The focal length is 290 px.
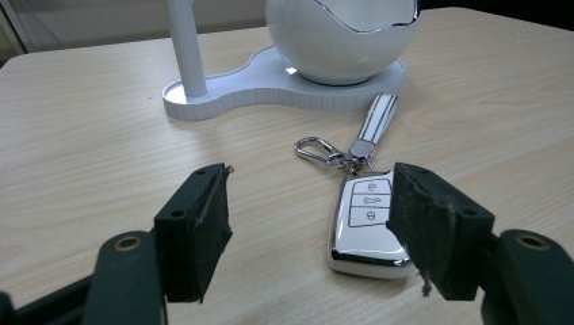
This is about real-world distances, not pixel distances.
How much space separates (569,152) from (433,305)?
0.183 m

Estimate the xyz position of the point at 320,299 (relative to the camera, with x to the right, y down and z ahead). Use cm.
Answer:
(1.5, 6.2, 13.2)

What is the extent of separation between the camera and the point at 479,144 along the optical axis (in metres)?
0.225

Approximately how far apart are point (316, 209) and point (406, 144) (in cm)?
9.9

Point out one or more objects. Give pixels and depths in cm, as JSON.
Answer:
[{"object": "white strap", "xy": [377, 119], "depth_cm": 22.4}, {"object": "clasp", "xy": [314, 149], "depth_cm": 21.9}, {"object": "fob", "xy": [366, 226], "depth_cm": 14.5}]

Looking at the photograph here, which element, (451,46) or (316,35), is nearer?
(316,35)

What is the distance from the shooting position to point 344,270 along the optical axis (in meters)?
0.140

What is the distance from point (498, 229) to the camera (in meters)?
0.160

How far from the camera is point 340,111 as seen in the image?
0.262 m

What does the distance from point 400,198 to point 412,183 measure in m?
0.010

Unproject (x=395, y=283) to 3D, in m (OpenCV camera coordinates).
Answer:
(0.052, 0.057, 0.139)

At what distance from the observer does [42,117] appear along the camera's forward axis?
0.828ft

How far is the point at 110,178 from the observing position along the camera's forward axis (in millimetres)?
193

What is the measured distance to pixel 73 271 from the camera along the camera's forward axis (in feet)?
0.458

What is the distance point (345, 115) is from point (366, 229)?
135 millimetres

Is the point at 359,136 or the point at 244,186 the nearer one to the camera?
the point at 244,186

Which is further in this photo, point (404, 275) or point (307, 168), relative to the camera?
point (307, 168)

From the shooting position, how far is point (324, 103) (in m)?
0.258
